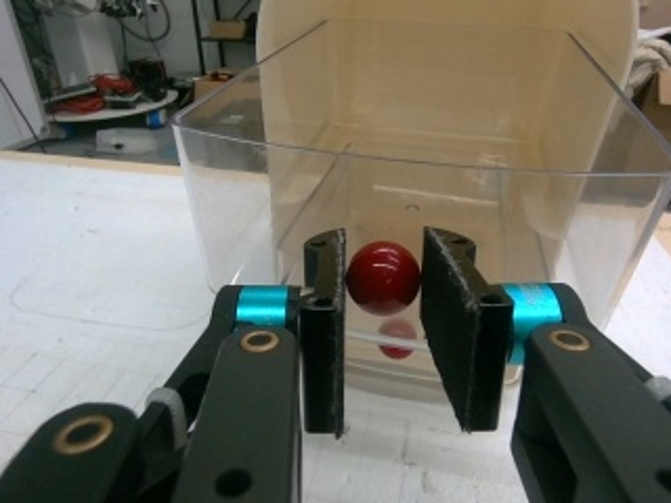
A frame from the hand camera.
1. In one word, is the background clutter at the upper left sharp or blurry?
Blurry
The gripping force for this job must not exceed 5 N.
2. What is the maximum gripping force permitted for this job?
5 N
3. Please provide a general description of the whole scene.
A black two-fingered gripper with blue bands holds a shiny red ball in front of a clear plastic container on a white work surface. A large beige, rounded object stands behind the container. Cables, shelving and assorted equipment are visible in the background.
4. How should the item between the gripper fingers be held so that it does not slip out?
With gentle, even, centred pressure
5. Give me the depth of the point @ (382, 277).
0.109 m
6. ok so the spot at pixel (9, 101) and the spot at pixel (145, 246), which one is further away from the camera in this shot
The spot at pixel (9, 101)
